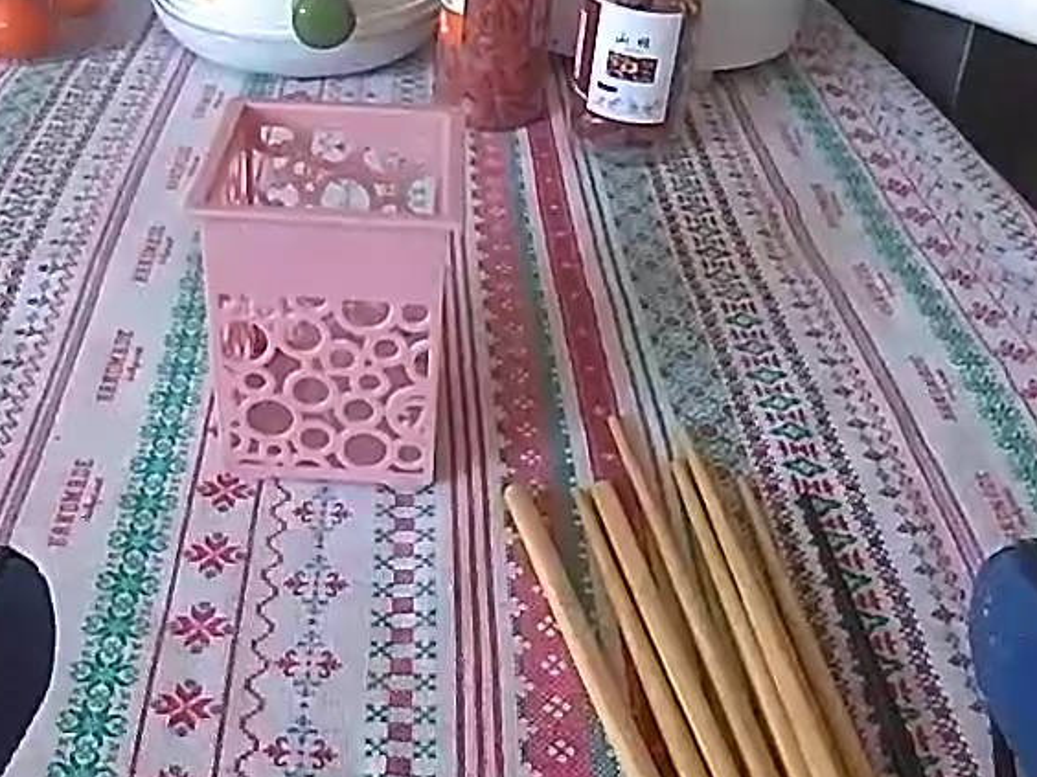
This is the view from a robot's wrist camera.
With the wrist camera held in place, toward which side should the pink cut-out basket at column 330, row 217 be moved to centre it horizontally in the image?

Right

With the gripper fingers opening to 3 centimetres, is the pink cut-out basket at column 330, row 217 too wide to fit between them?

Yes

